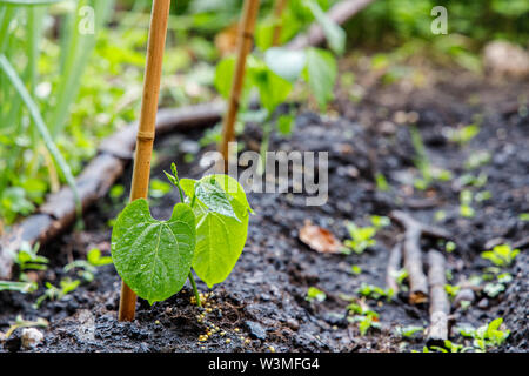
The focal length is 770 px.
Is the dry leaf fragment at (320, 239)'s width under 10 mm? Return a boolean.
false

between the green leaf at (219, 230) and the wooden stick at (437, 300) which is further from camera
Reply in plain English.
Of the two, the green leaf at (219, 230) and the wooden stick at (437, 300), the farther is the wooden stick.

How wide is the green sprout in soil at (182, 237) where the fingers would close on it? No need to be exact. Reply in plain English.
A grasp on the green sprout in soil at (182, 237) requires a jaw opening of about 108 mm.

